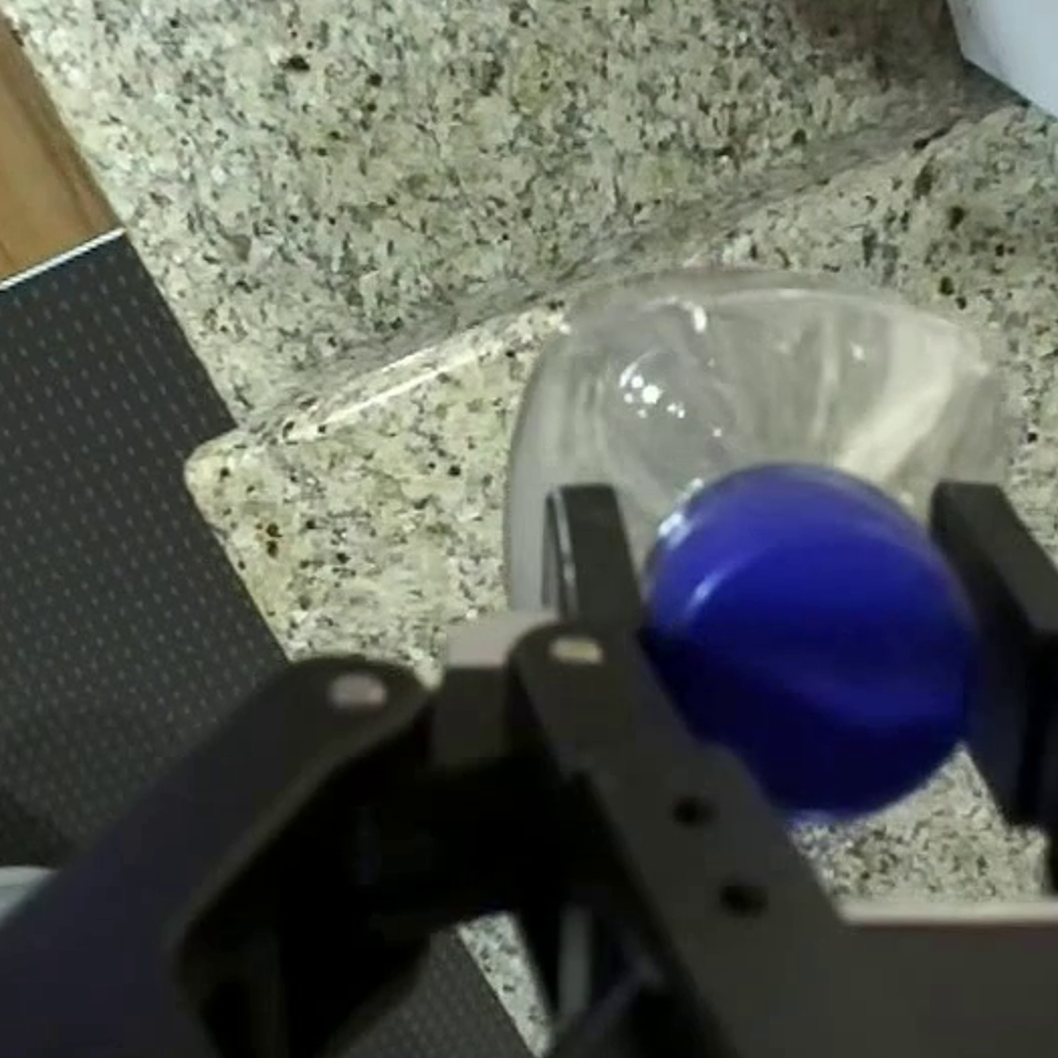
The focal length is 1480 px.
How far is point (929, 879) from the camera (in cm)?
84.6
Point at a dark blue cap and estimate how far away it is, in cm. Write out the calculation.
Pixel: (810, 635)
Opposite edges: (707, 487), (916, 787)
Size in the image = √((916 − 707)² + (787 − 487)²) = 366 px
Physical size ≈ 3.6 cm
Depth = focal length × physical size ÷ size in the image = 1480 × 3.6 ÷ 366 = 14.6 cm
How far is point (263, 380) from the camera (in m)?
0.865
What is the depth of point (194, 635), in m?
1.888
